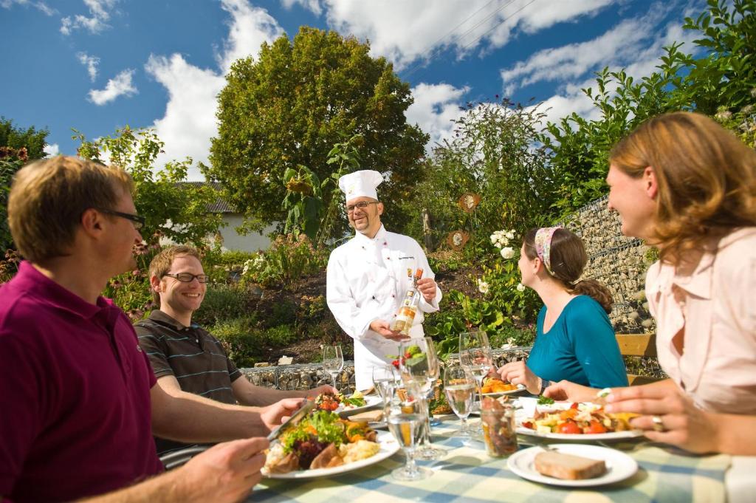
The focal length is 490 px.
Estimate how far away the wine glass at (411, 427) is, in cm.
141.7
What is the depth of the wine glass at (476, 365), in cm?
205.7
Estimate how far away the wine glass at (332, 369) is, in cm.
259.2
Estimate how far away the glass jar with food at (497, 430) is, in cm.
154.6
